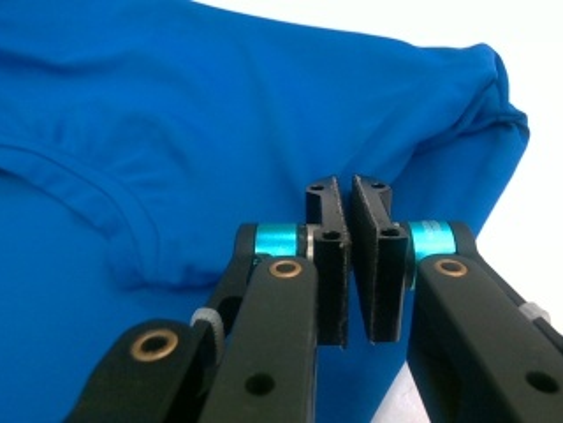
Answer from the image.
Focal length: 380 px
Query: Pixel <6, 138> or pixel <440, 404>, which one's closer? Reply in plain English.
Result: Pixel <440, 404>, by the look of it.
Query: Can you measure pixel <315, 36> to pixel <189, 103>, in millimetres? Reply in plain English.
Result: My estimate is 73 mm.
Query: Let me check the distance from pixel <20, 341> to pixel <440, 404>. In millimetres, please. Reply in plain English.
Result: Roughly 137 mm in a straight line.
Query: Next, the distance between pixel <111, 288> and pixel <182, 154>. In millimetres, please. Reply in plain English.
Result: Best guess: 66 mm.
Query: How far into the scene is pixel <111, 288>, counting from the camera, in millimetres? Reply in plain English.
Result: Around 143 mm.
